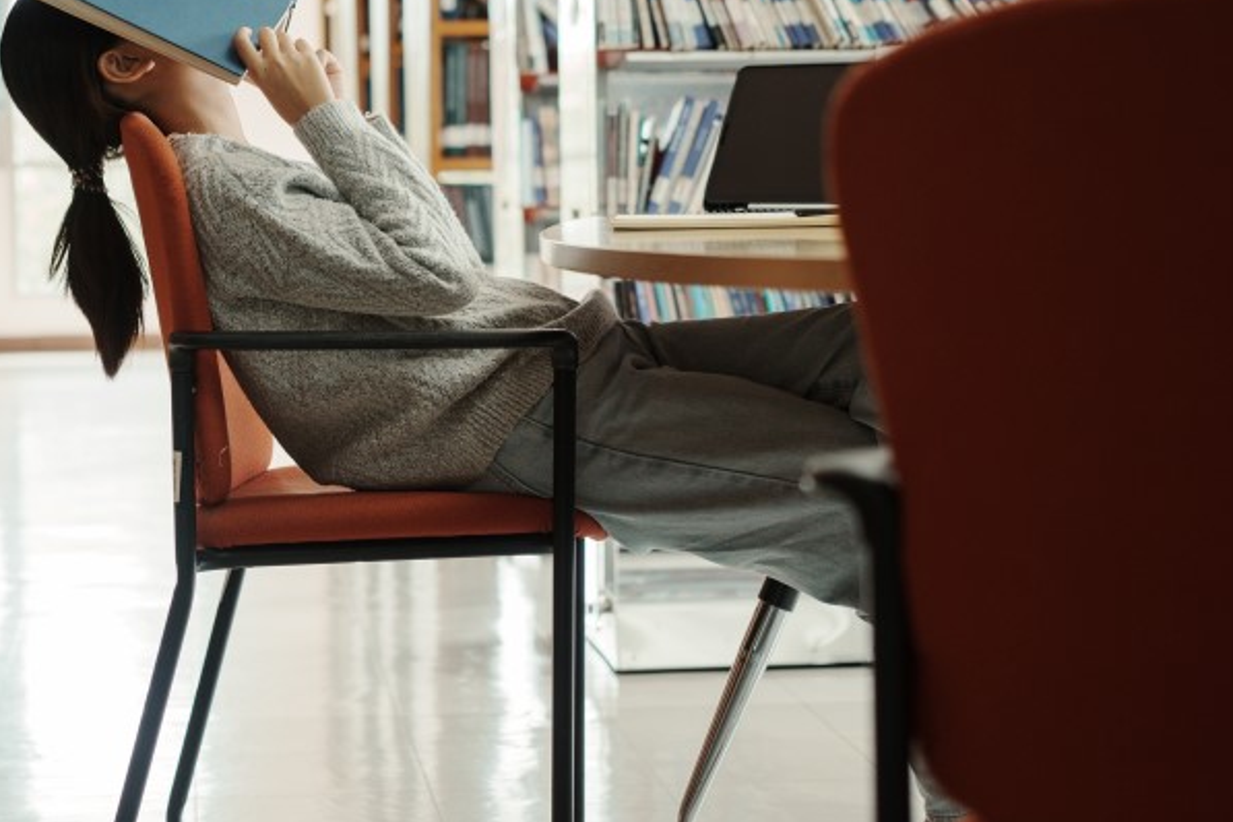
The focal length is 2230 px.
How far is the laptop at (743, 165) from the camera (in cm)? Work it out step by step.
Opposite edges: (614, 223), (858, 61)
Actual size ≈ 42.5 cm
Apparent size = √((858 − 614)² + (223 − 61)²) = 293 px
Distance = focal length × actual size ÷ apparent size = 2230 × 42.5 ÷ 293 = 323.5 cm
